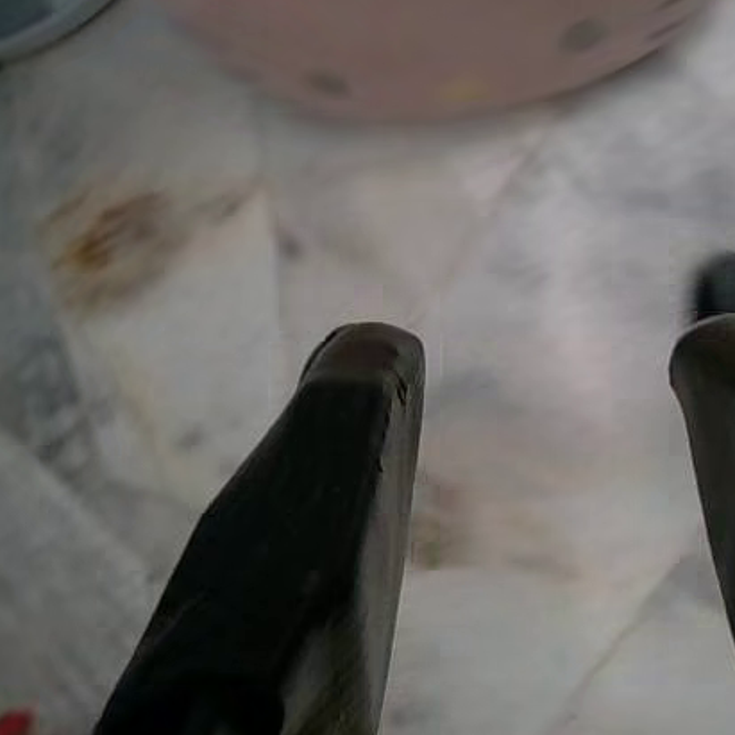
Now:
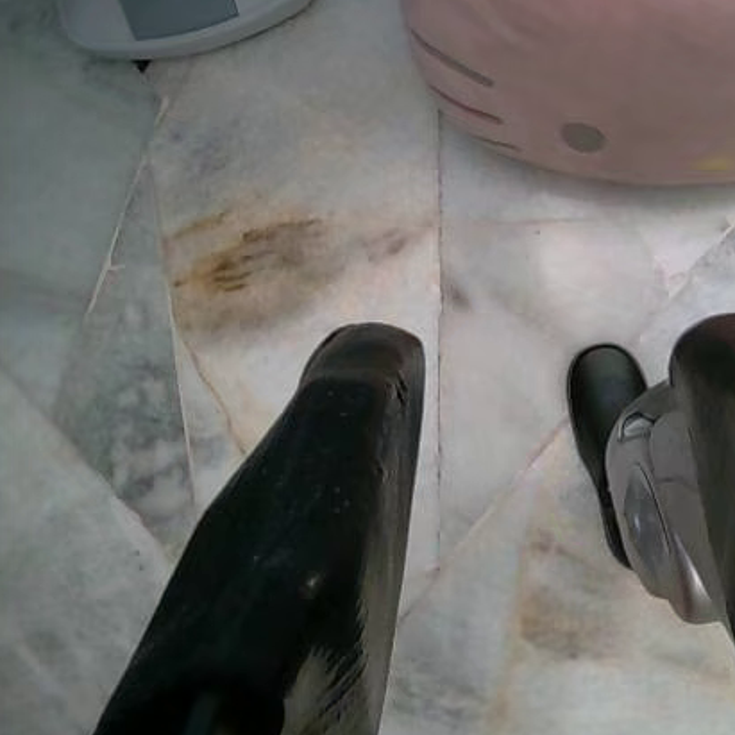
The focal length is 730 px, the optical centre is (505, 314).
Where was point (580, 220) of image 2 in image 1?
[390, 161]
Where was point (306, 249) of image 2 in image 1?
[156, 220]
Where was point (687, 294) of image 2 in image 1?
[498, 218]
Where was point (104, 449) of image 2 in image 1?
[18, 419]
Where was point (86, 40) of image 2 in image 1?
out of view
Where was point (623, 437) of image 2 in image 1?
hidden
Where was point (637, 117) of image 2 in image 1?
[341, 61]
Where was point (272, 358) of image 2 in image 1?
[142, 323]
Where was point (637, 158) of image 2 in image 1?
[383, 97]
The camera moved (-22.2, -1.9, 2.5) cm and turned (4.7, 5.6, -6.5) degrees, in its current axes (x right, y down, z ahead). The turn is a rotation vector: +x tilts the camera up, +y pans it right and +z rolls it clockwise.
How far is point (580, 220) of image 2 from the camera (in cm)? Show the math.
In image 1: (390, 161)
Lens distortion: small
With the camera's turn undone = (390, 161) rotated by (-4.7, -5.6, 6.5) degrees = (333, 204)
Parallax in x = 333 - 580 = -247 px
Pixels from centre = 333 - 505 = -172 px
Depth = (focal length × move right - pixels from centre × move ahead) / parallax = (730 × (-22.2) - (-172) × 2.5) / (-247) = (-16206 - (-430)) / (-247) = -15776 / (-247) = 63.9 cm
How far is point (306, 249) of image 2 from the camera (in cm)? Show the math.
In image 1: (156, 220)
Lens distortion: small
With the camera's turn undone = (156, 220) rotated by (-4.7, -5.6, 6.5) degrees = (78, 232)
Parallax in x = 78 - 306 = -228 px
Pixels from centre = 78 - 505 = -427 px
Depth = (focal length × move right - pixels from centre × move ahead) / parallax = (730 × (-22.2) - (-427) × 2.5) / (-228) = (-16206 - (-1067.5)) / (-228) = -15138.5 / (-228) = 66.4 cm
